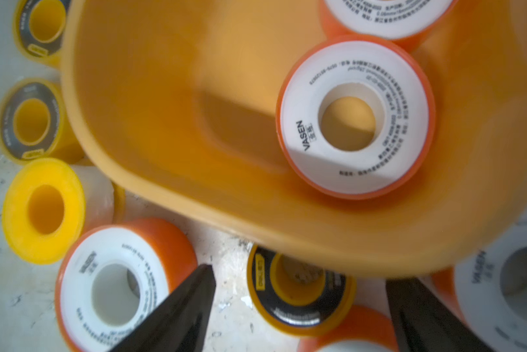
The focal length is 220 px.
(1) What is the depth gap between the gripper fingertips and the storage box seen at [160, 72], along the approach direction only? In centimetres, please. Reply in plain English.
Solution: Ignoring sideways offset, the storage box seen at [160, 72] is ahead of the fingertips along the approach axis by 5.6 centimetres.
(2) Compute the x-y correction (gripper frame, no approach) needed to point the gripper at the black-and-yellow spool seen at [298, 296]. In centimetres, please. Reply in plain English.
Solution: The alignment correction needed for the black-and-yellow spool seen at [298, 296] in gripper coordinates is 0.3 centimetres right and 2.8 centimetres down.
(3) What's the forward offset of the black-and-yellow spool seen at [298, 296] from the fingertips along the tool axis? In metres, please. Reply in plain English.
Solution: Ignoring sideways offset, the black-and-yellow spool seen at [298, 296] is ahead of the fingertips along the approach axis by 0.010 metres.
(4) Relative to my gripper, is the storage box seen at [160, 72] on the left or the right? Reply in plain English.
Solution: With the gripper as reference, the storage box seen at [160, 72] sits to the left.
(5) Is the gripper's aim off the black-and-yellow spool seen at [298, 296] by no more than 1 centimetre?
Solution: No
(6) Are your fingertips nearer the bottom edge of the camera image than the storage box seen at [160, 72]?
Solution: Yes.
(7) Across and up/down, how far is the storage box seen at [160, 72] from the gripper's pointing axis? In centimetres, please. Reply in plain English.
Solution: The sideways and vertical offset from the gripper's axis to the storage box seen at [160, 72] is 6.9 centimetres left and 7.2 centimetres up.
